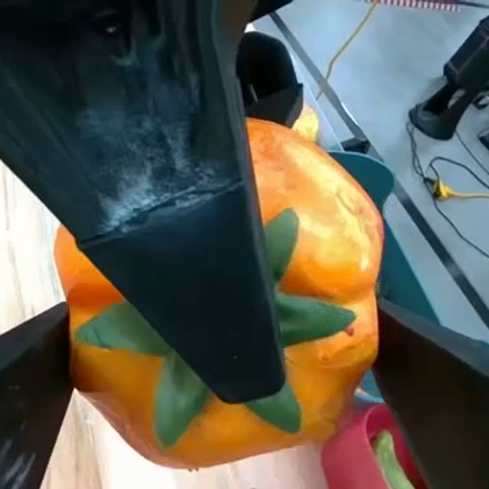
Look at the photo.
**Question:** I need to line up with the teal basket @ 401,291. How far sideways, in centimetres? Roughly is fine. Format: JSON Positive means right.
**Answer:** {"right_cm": 17}

